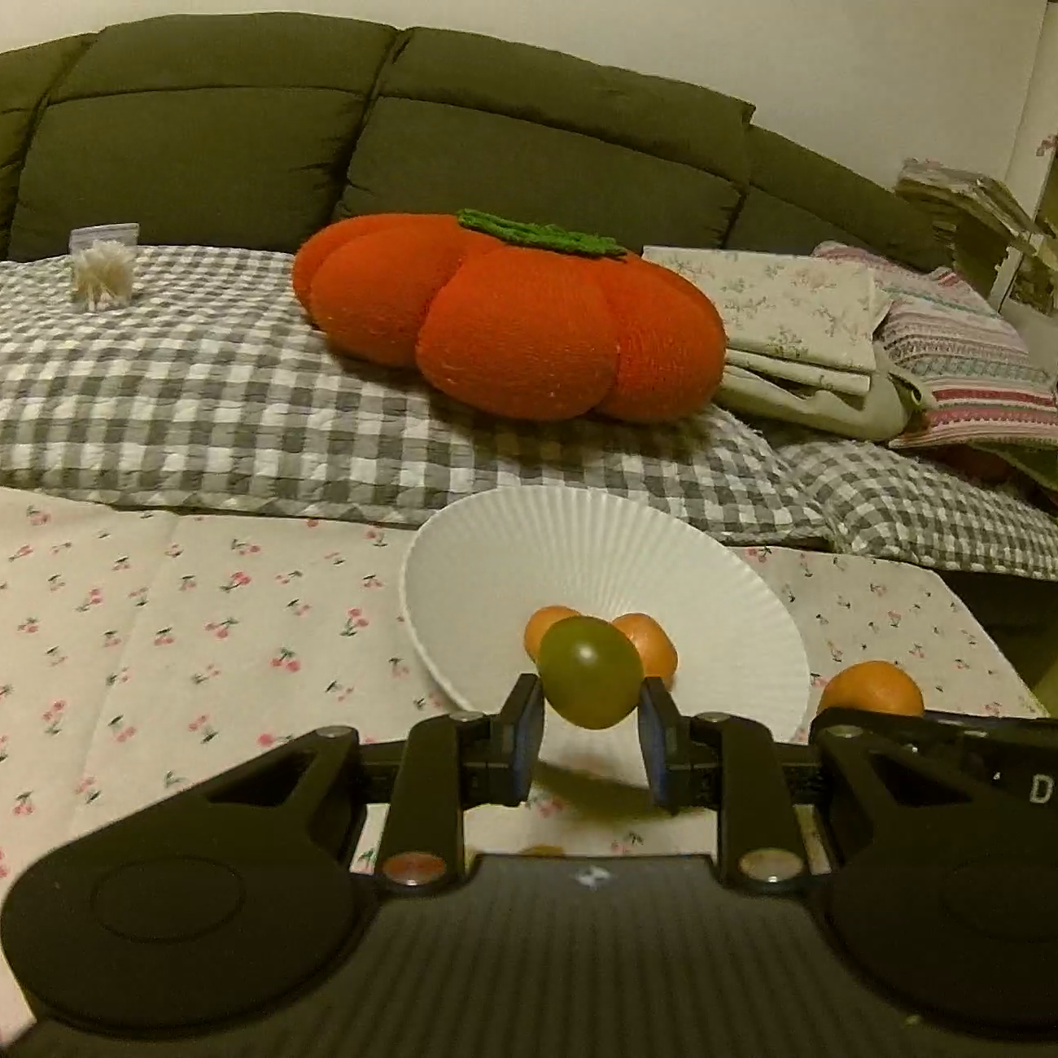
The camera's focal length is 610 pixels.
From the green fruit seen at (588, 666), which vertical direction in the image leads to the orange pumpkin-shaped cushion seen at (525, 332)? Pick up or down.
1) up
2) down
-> 1
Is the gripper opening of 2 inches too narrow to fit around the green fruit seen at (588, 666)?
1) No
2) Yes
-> 1
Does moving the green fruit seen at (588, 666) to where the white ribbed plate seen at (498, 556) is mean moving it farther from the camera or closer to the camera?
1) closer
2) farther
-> 2
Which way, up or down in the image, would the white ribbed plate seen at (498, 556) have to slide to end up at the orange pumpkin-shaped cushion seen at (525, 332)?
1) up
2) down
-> 1
